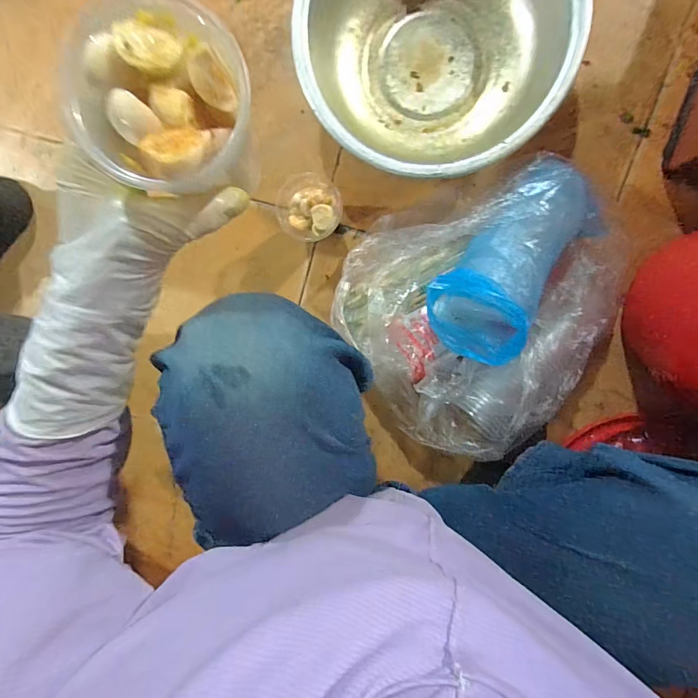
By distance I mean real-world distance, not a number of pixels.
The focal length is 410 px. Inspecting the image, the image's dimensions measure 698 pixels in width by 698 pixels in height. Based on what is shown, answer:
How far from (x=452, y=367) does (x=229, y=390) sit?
1.328ft

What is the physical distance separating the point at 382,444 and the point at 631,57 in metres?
0.649

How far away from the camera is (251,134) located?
0.595 meters

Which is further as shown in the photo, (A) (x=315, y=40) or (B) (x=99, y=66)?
(A) (x=315, y=40)

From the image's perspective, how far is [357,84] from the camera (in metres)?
0.567

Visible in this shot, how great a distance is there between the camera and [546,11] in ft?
1.641

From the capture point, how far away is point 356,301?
610 mm

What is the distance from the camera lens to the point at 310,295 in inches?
25.19

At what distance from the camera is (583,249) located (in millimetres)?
517

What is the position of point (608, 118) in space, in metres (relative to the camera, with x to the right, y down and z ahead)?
(0.362, -0.321, 0.567)

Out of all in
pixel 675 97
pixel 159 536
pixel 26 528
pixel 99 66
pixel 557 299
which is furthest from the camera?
pixel 159 536

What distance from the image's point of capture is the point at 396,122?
0.586m

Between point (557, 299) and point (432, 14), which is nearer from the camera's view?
point (557, 299)

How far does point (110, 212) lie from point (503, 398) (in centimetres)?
48.2

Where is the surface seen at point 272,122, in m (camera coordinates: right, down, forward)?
(-0.113, -0.334, 0.599)

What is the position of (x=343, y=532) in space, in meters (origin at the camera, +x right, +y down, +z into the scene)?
(-0.004, 0.135, 0.300)

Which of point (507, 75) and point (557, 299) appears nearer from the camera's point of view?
point (557, 299)

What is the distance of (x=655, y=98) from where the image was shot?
556mm

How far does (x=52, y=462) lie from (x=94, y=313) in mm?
118

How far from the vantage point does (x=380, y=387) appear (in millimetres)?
552

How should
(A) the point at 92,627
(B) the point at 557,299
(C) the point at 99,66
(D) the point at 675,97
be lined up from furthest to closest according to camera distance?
(D) the point at 675,97 → (B) the point at 557,299 → (A) the point at 92,627 → (C) the point at 99,66

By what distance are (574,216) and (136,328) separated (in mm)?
491

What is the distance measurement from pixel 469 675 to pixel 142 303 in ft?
0.839
